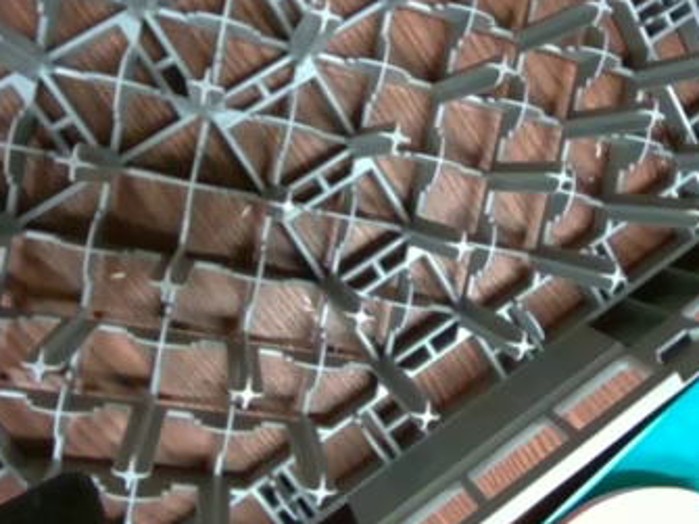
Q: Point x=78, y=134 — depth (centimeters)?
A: 32.9
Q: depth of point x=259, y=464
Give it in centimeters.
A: 36.1
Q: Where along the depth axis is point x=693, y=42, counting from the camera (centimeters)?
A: 36.9
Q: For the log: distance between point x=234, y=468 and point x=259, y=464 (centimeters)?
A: 1.3
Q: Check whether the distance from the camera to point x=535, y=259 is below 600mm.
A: yes
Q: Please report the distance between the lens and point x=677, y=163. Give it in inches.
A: 14.7
